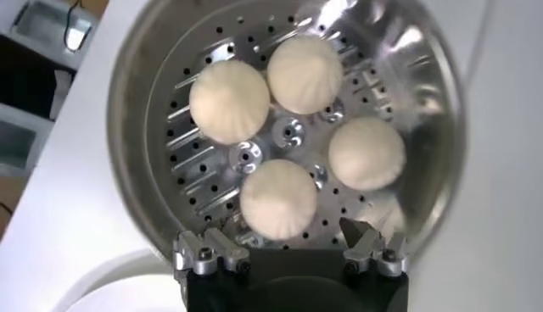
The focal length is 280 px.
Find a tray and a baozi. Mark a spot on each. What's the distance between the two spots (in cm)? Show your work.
Tray: pixel (183, 140), depth ≈ 27.6 cm
Baozi: pixel (277, 198), depth ≈ 25.4 cm
Offset in the image plane ≈ 10.7 cm
Depth offset = 27.6 - 25.4 = 2.2 cm
Straight-line distance = √(offset in the image plane² + depth offset²) = √(10.7² + 2.2²) = 10.9 cm
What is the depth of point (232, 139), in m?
0.265
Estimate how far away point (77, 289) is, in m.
0.389
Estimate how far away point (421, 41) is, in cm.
25.8
